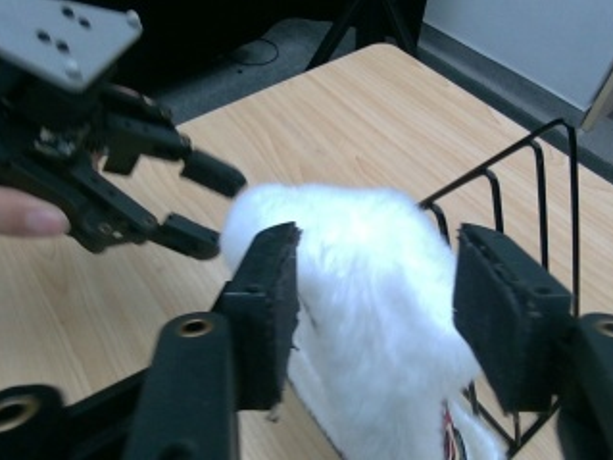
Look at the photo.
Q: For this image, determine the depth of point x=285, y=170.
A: 42.7 cm
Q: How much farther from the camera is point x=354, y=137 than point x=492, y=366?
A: 37.5 cm
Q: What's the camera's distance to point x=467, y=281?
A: 8.9 cm
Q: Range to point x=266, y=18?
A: 151.0 cm
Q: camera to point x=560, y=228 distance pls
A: 36.5 cm
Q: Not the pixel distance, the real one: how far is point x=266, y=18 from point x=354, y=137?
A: 126.1 cm
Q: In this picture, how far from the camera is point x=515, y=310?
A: 6.8 cm
